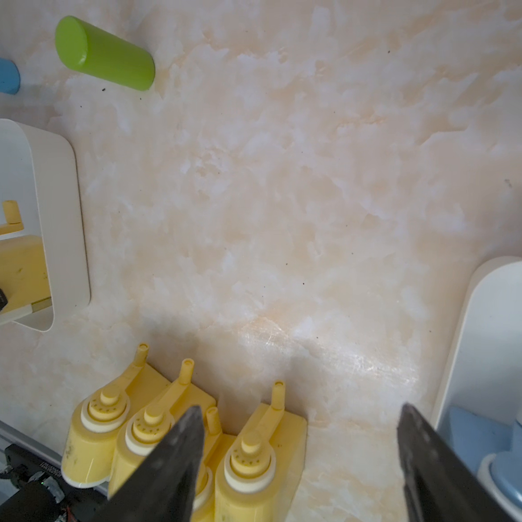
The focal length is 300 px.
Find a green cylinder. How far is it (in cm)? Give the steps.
Location: (94, 52)
Edge pixels: (94, 76), (113, 35)
Apparent size = sqrt((113 - 94)^2 + (76 - 35)^2) = 45 px
Physical size: about 3.0 cm
Depth = focal length * physical size / apparent size = 300 * 3.0 / 45 = 20.0 cm
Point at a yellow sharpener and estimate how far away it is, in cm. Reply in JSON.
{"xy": [100, 415], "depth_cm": 24.0}
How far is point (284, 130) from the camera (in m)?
0.22
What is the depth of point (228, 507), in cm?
19.0
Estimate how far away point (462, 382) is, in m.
0.21
